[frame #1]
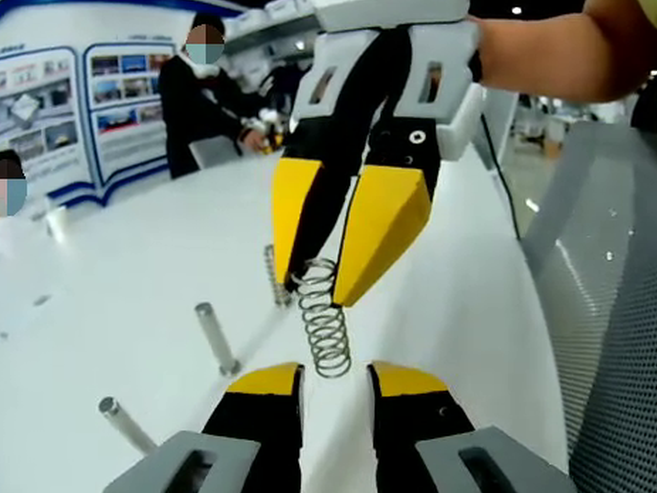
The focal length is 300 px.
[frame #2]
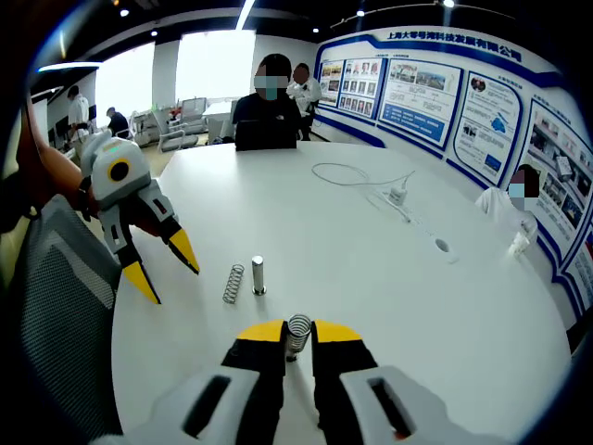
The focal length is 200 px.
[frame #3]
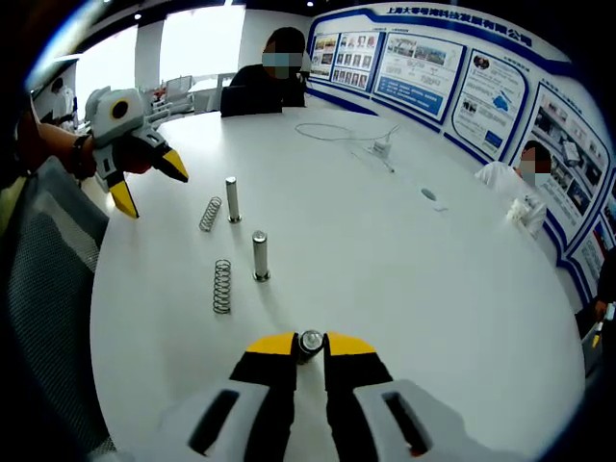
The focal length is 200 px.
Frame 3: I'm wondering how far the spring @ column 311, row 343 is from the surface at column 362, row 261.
Approximately 13.2 centimeters.
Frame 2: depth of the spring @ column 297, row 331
Its depth is about 11.4 centimeters.
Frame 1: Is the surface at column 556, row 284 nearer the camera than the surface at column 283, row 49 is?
Yep.
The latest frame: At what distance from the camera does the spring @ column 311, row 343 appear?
Approximately 11.4 centimeters.
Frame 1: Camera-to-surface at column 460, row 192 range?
50.5 centimeters.
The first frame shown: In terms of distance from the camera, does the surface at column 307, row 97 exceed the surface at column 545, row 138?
Nope.
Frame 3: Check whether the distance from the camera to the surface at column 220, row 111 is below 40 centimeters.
Nope.
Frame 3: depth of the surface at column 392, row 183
It's roughly 37.7 centimeters from the lens.
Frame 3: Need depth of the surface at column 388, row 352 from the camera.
About 15.5 centimeters from the camera.
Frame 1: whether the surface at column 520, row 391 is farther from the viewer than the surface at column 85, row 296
Nope.
